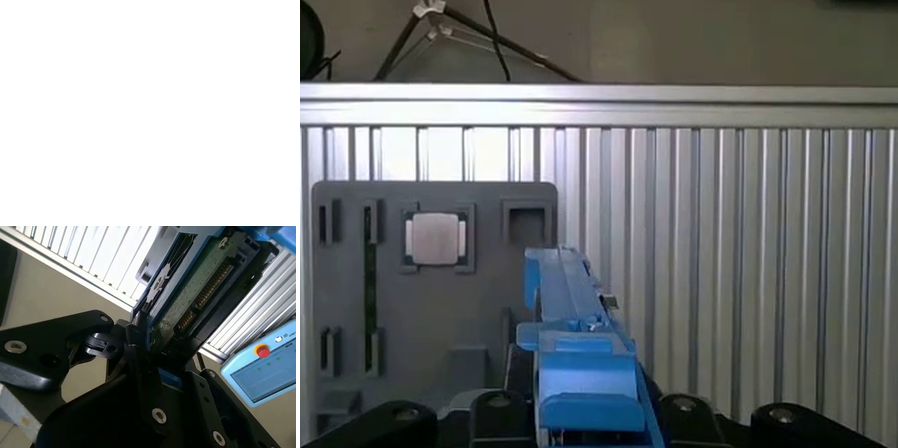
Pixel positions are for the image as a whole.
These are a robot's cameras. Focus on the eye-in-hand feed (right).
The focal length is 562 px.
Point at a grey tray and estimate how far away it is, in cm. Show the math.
Position in the image: (354, 310)
Endpoints: (313, 308), (522, 308)
Apparent size = 522 − 313 = 209 px
Actual size ≈ 17.5 cm
Depth = focal length × actual size ÷ apparent size = 562 × 17.5 ÷ 209 = 47.1 cm
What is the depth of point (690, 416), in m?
0.11
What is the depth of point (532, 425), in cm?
10.7
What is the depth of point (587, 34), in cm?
129.2
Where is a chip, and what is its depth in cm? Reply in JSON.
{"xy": [438, 238], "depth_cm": 46.0}
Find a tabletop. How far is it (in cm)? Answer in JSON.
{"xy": [778, 267], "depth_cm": 50.5}
